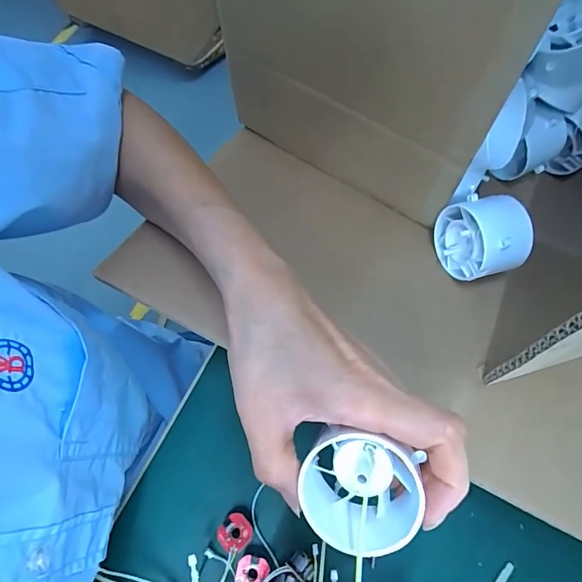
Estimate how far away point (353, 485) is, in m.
0.168
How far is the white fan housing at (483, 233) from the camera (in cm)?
26.7
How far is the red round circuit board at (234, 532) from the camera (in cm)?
26.0
